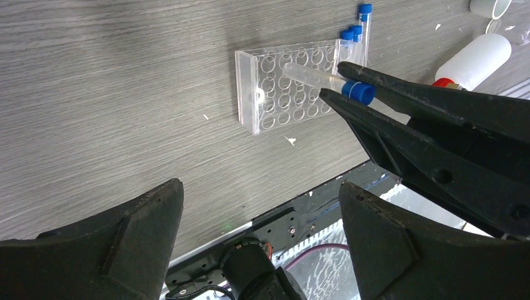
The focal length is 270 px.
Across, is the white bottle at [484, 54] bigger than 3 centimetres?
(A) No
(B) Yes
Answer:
(B) Yes
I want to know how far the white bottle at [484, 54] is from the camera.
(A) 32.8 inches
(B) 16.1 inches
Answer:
(B) 16.1 inches
